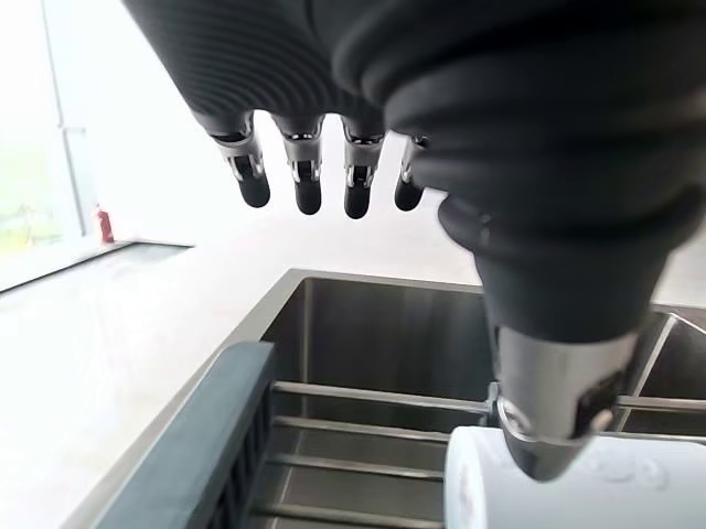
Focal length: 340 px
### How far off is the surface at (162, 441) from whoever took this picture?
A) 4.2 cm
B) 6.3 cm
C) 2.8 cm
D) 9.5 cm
D

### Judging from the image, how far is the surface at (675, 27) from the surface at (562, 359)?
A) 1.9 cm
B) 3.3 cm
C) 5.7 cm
C

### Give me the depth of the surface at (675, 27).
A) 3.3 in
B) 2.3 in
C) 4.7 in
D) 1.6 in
D

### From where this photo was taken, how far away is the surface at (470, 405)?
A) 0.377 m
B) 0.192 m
B

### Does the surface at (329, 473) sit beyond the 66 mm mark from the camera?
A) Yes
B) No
A

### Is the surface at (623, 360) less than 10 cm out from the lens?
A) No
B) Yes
B

